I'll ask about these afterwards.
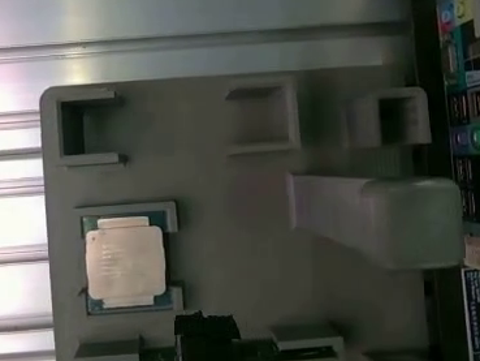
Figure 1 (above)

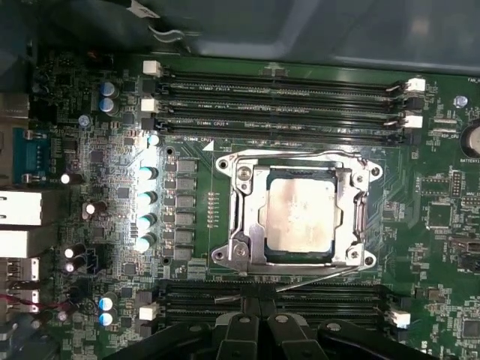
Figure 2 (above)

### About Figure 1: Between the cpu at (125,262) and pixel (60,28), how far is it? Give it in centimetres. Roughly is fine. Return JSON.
{"answer_cm": 14}

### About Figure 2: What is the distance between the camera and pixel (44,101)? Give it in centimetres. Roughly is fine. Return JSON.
{"answer_cm": 16}

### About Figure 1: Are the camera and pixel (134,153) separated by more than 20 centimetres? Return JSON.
{"answer": true}

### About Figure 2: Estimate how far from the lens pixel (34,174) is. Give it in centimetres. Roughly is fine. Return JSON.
{"answer_cm": 17}

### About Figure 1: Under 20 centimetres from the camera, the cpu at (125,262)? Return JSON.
{"answer": false}

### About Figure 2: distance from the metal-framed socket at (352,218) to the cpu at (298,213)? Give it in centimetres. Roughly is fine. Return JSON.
{"answer_cm": 3}

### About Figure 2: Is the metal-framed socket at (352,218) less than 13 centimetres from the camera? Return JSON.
{"answer": false}

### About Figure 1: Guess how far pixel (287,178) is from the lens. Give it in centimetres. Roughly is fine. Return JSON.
{"answer_cm": 31}

